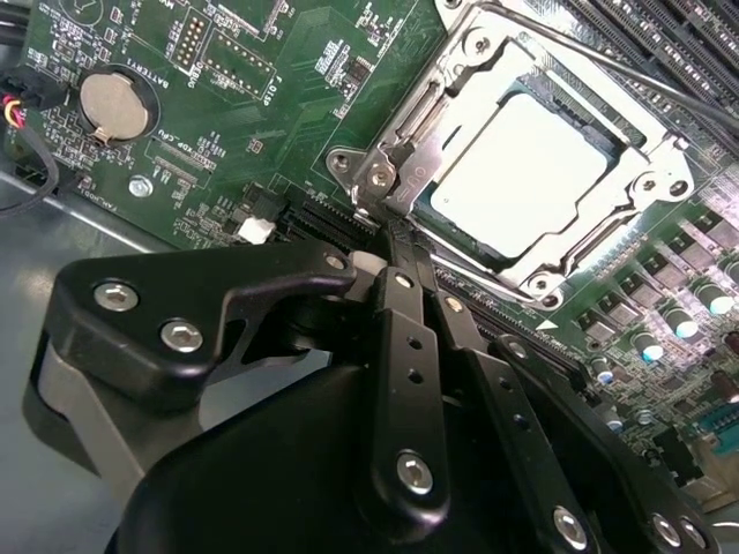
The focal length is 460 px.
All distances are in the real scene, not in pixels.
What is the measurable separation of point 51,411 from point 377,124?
110 millimetres

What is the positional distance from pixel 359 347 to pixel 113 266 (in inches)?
1.99

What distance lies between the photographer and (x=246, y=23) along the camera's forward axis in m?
0.127

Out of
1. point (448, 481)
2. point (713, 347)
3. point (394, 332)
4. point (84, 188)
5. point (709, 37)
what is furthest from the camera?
point (713, 347)

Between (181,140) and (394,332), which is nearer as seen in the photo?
(394,332)

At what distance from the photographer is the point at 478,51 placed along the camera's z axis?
123mm

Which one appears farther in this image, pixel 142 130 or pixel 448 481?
pixel 142 130

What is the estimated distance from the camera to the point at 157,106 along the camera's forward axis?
0.140 m

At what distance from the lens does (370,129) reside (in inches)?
5.57

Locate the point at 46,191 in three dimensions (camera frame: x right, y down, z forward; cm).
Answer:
(-9.8, -2.6, 13.8)

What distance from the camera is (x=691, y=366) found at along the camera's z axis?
0.188 metres

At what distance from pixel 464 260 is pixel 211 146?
9.3 cm

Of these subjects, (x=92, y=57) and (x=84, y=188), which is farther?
(x=84, y=188)

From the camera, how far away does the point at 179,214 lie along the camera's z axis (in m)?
0.161

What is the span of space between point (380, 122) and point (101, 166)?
9.5 centimetres

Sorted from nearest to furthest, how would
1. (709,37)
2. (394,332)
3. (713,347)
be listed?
(394,332) → (709,37) → (713,347)

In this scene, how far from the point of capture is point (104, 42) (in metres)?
0.131

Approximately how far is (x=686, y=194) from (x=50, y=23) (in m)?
0.199

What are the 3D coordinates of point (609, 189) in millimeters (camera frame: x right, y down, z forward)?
(75, -26, 141)

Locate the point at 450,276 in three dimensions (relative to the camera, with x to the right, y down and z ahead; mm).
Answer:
(31, 1, 169)

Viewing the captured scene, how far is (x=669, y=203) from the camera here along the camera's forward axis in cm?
15.0

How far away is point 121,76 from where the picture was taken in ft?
0.430

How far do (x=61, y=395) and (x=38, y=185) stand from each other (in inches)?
4.18
